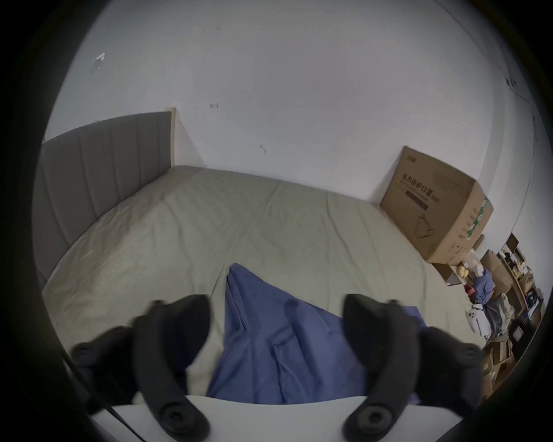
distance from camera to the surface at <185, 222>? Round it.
0.47 m

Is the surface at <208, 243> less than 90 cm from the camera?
yes

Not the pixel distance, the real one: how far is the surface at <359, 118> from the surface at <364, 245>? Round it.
0.75 m

